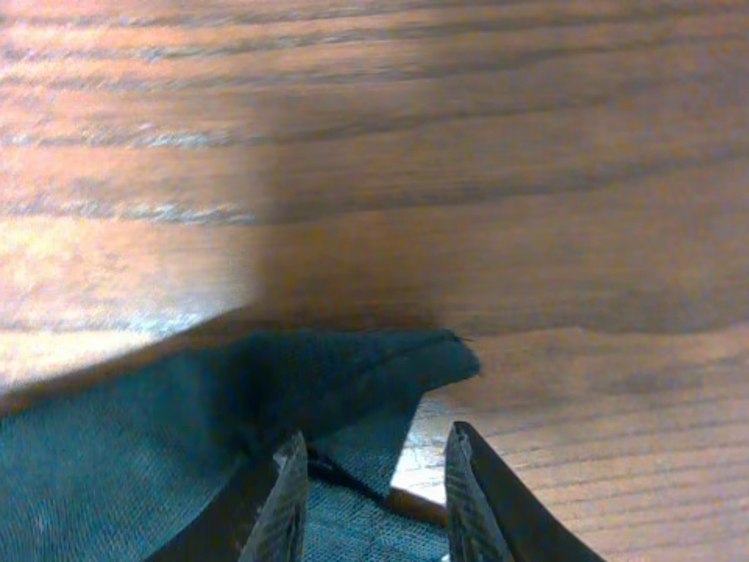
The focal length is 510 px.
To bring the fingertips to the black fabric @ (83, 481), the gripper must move 6 cm to the left, 2 cm down and 1 cm forward.
